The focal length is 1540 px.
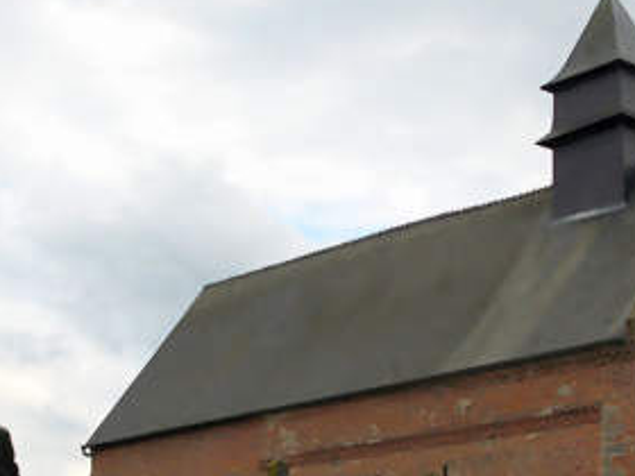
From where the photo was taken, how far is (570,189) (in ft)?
93.0

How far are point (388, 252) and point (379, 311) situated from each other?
8.84ft

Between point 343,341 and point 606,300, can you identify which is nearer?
point 606,300

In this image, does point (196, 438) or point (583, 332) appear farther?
point (196, 438)

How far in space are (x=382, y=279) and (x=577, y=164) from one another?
5380 millimetres

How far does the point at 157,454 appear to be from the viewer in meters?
33.4

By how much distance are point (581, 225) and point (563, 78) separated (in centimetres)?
293

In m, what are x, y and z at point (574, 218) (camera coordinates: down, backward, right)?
(-0.35, -28.07, 4.67)

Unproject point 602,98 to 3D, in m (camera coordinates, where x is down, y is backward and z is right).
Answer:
(-2.52, -28.04, 5.15)

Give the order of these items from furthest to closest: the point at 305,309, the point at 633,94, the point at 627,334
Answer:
the point at 305,309, the point at 633,94, the point at 627,334

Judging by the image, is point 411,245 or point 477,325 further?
point 411,245

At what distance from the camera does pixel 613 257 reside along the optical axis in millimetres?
25697

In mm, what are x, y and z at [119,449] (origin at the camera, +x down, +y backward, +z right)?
(4816, -34668, -4505)

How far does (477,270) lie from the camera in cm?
2917

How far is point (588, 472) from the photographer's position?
77.3ft

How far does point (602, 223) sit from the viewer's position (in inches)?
1069

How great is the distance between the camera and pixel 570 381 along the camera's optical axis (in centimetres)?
2424

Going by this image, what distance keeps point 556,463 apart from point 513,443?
107 centimetres

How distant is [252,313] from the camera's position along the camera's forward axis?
35.2 meters

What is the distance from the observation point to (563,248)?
27376 millimetres

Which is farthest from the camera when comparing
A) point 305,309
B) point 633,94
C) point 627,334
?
point 305,309

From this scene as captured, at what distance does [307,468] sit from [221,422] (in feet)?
10.3

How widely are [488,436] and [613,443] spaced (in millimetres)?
2740
